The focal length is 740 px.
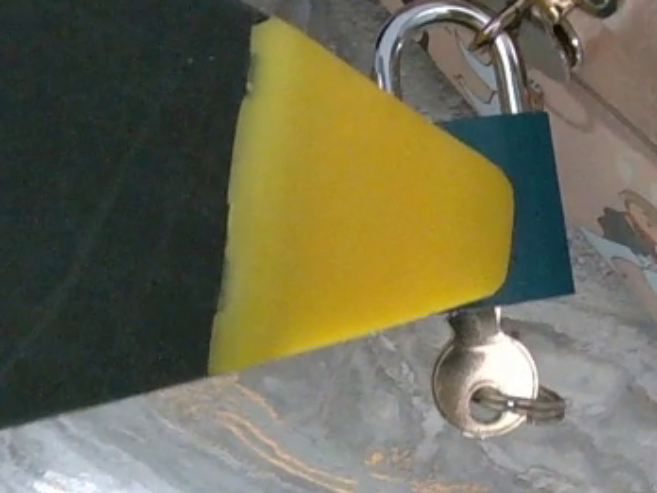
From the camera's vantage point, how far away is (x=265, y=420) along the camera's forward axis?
205 mm

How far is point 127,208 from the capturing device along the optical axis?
0.070m

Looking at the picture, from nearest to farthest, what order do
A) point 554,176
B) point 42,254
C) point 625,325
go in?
point 42,254 < point 554,176 < point 625,325

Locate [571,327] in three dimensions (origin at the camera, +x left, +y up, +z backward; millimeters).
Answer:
(-63, -21, -187)

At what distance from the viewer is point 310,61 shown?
7.3cm

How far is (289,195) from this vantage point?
2.80 inches

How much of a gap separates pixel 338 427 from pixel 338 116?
0.461 ft

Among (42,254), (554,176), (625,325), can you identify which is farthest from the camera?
(625,325)

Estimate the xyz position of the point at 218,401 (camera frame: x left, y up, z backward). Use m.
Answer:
(0.031, -0.043, -0.208)

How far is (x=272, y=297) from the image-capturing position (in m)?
0.070

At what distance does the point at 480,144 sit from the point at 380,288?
2.6cm

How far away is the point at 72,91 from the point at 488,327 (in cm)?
6.6

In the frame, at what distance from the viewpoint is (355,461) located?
20.0 centimetres

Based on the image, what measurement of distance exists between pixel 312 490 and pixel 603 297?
94 mm

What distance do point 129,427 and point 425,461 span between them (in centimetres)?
8.5

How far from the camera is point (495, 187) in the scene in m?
0.089

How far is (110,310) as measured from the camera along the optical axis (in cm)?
6.9

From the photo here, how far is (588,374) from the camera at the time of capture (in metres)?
0.186

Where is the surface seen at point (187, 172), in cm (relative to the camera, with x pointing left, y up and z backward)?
(1.3, 0.7, -7.1)

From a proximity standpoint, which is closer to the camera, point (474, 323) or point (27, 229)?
point (27, 229)

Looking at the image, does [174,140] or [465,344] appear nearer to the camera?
[174,140]

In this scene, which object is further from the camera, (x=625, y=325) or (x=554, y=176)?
(x=625, y=325)
